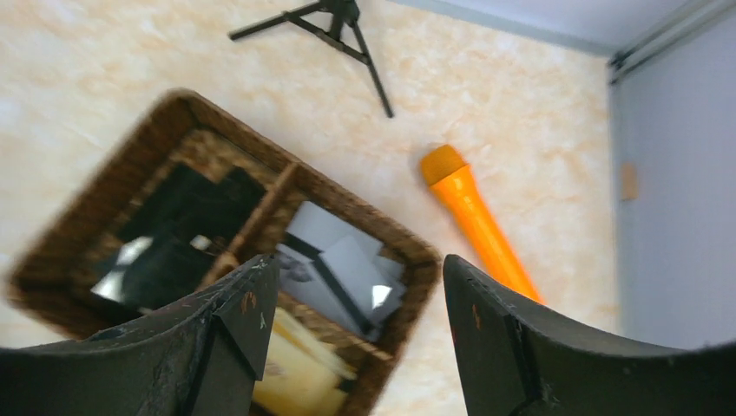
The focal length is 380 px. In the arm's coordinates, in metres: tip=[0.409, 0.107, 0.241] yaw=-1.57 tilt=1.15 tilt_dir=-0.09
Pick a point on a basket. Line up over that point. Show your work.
Basket: pixel (187, 133)
Going straight down, the gripper lands at: (315, 292)
Offset right in the picture ≈ -0.127 m
Offset up in the picture ≈ 0.142 m
Picture right, in the arm's axes = (cos(yaw), sin(yaw)) = (cos(-1.57), sin(-1.57)) = (0.001, -1.000)
Picture up, in the arm's axes = (-sin(yaw), cos(yaw)) = (1.000, 0.001)
Move = offset right × picture right + offset up × picture up = -0.127 × (0.001, -1.000) + 0.142 × (1.000, 0.001) = (0.142, 0.127) m
Target = tip + move = (0.409, 0.107) + (0.142, 0.127) = (0.551, 0.234) m
Distance to move = √(0.142² + 0.127²) = 0.191 m
Already lined up (within 0.02 m)? 0.191 ≥ 0.02, so no
